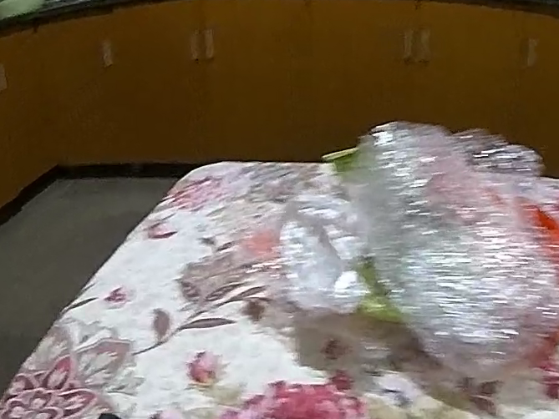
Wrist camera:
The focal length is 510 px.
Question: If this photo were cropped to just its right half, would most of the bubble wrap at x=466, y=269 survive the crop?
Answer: Yes

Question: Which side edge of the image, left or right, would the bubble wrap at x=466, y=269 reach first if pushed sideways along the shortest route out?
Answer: Right

